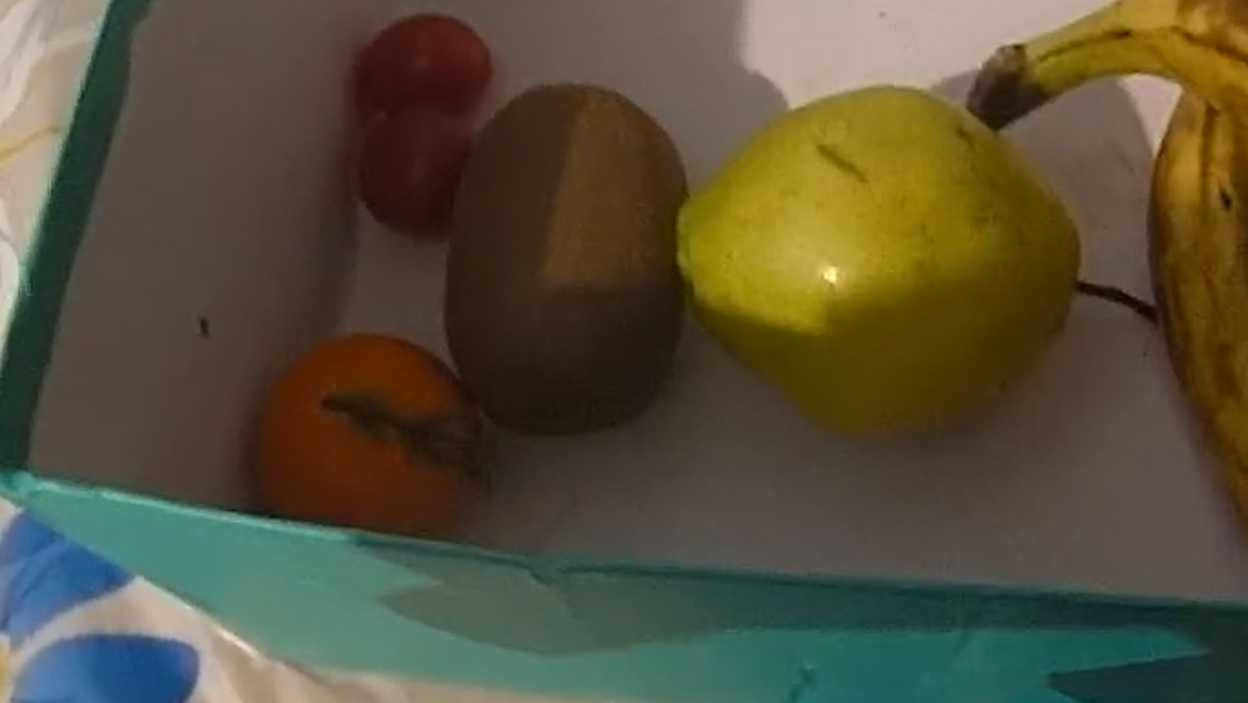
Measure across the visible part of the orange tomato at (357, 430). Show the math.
Actual size: about 4.1 cm
Endpoints: (258, 417), (484, 447)
Apparent size = sqrt((484 - 258)^2 + (447 - 417)^2) = 228 px
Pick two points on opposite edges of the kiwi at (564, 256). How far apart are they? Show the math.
Actual size: about 6.7 cm
Endpoints: (557, 433), (572, 86)
Apparent size = sqrt((572 - 557)^2 + (433 - 86)^2) = 347 px
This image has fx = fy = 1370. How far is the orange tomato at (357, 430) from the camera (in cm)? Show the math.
Distance = focal length * actual size / apparent size = 1370 * 4.1 / 228 = 24.6 cm
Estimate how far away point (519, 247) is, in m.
0.242
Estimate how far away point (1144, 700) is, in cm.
18.0
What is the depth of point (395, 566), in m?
0.165
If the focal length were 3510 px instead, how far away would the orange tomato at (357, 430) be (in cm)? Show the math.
Distance = focal length * actual size / apparent size = 3510 * 4.1 / 228 = 63.1 cm
